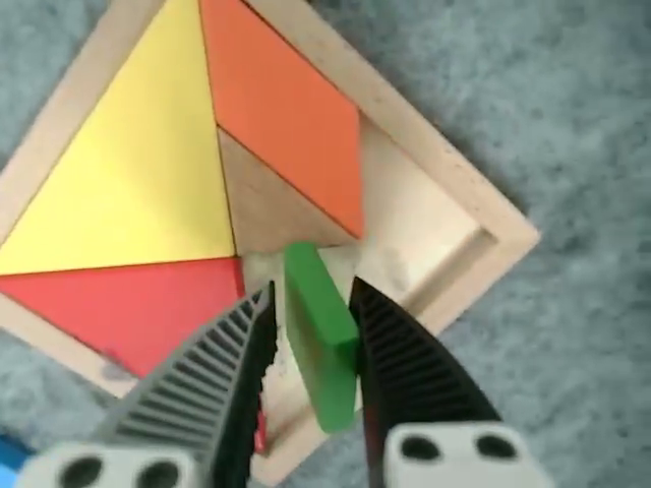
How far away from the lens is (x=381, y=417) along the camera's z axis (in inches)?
3.31

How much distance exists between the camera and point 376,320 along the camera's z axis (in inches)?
4.27

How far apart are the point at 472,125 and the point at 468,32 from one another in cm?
2.3

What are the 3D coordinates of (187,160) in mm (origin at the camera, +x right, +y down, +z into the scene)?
(-34, -22, 115)

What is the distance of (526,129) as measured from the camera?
0.122 m

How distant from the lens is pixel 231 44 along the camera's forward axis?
0.107m

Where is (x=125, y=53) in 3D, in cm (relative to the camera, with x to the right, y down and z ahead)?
(-4.5, -4.4, 10.4)

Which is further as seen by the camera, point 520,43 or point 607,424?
point 607,424

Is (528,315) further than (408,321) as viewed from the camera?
Yes

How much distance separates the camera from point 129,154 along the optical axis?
114mm

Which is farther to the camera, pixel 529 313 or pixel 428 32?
pixel 529 313

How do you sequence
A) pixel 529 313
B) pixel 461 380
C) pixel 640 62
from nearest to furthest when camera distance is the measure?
pixel 461 380 → pixel 640 62 → pixel 529 313

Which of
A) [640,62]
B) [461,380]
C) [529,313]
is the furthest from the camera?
[529,313]

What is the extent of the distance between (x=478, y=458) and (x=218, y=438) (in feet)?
0.139

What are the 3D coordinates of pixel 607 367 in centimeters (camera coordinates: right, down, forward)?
(9.1, 3.9, 14.8)

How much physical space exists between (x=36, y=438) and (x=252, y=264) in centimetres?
10.8

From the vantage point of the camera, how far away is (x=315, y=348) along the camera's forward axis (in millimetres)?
109

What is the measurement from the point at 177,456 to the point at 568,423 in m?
0.137

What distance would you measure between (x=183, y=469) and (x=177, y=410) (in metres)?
0.016

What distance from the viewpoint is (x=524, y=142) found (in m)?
0.123

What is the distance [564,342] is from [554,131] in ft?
0.216

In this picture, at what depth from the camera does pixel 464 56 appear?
0.115 metres

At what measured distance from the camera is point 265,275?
0.132m
